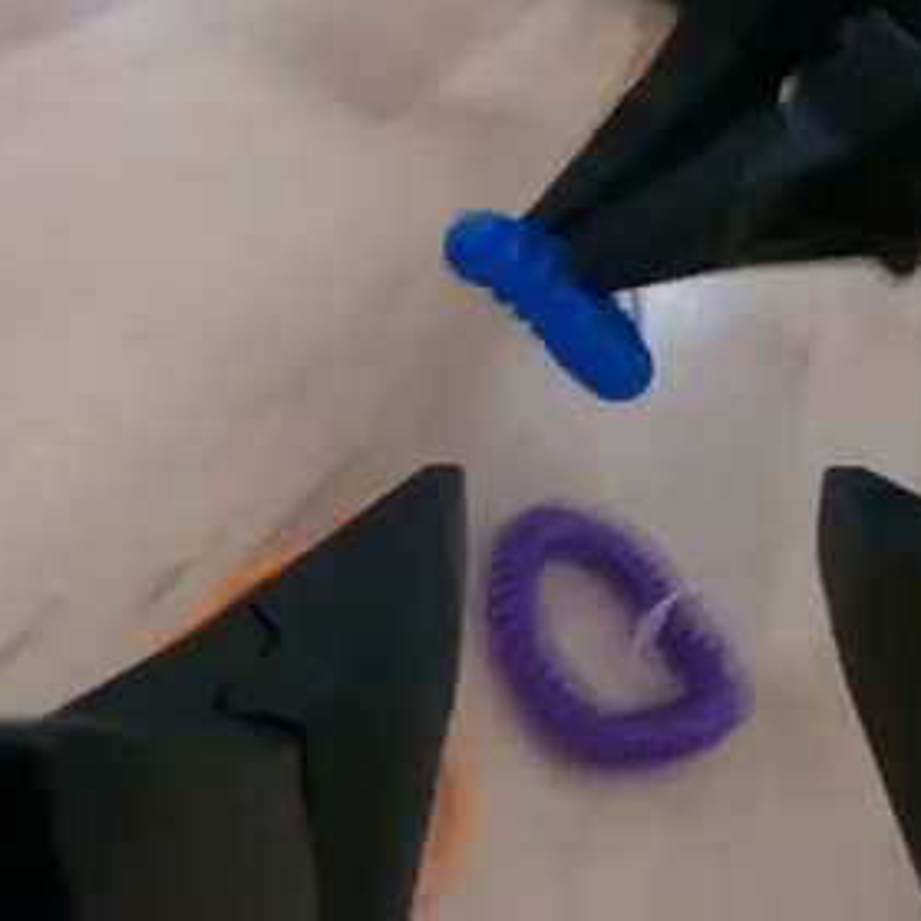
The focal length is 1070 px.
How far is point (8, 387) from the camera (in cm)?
17.1
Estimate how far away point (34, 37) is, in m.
0.238
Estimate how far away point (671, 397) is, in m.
0.265
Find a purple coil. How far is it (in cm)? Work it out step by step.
Pixel: (645, 737)
Endpoints: (508, 524), (683, 757)
Apparent span = √((683 − 508)² + (757 − 524)²) = 291 px
Real span ≈ 5.1 cm
Distance = focal length × real span / apparent span = 1070 × 5.1 / 291 = 18.8 cm
